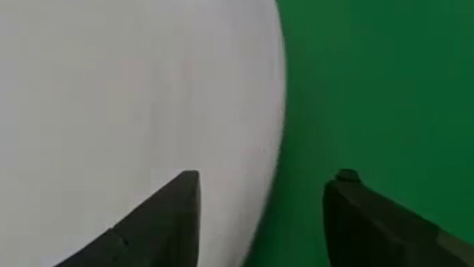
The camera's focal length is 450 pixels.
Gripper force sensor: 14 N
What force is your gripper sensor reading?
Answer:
14 N
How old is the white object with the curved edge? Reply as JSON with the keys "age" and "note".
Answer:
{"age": null, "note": "I can't tell its age from the photo."}
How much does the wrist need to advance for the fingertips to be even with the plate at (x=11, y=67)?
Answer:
3.0 inches
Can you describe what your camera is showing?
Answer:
A blurry close-up shows a large white object with a curved edge against a green surface, with two dark gripper fingers at the bottom.
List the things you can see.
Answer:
I can see a white object with a curved edge, a green surface and two dark gripper fingers.
